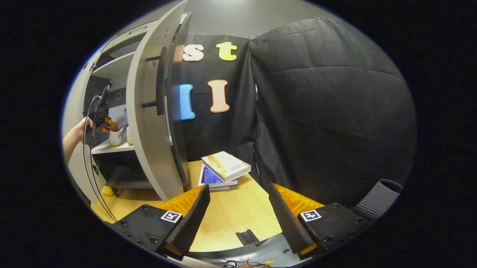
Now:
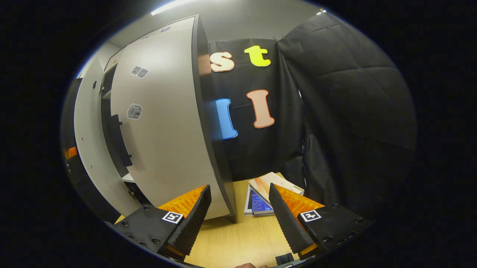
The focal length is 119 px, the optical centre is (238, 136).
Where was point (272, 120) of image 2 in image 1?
[228, 106]
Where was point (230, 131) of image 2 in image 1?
[189, 113]
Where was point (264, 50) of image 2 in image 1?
[234, 46]
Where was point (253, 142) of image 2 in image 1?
[208, 124]
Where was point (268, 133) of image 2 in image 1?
[223, 118]
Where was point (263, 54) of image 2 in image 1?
[232, 50]
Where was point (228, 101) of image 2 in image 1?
[190, 86]
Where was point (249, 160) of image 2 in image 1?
[203, 141]
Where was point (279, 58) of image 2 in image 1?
[245, 55]
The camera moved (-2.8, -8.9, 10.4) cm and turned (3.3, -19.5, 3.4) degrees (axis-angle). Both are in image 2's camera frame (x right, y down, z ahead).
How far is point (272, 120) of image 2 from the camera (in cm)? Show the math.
Match in image 1: (228, 106)
Lens distortion: too large to triangulate
Depth by eye ~ 84.7 cm
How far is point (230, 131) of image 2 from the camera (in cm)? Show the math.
Match in image 1: (189, 113)
Lens distortion: too large to triangulate
Depth by eye ~ 73.3 cm
